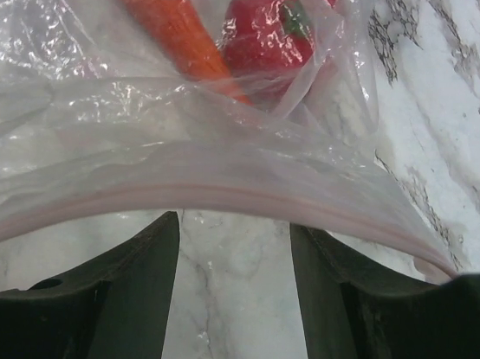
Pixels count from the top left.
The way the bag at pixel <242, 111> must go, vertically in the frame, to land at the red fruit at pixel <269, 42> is up.
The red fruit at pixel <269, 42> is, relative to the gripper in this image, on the right.
